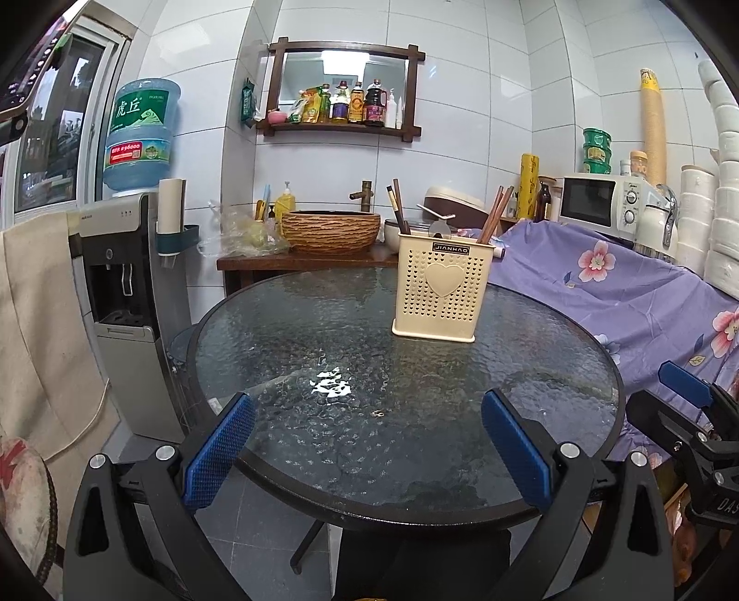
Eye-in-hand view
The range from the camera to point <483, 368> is 36.3 cm.
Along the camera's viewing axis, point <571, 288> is 78.1 cm out.
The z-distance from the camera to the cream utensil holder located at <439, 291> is 40.8 cm.
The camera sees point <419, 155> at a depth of 124.3 cm.
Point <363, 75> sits 105.1 cm from the camera.
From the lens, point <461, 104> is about 114.4 cm away.
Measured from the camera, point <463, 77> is 107.7 cm away.
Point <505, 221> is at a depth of 134.2 cm.
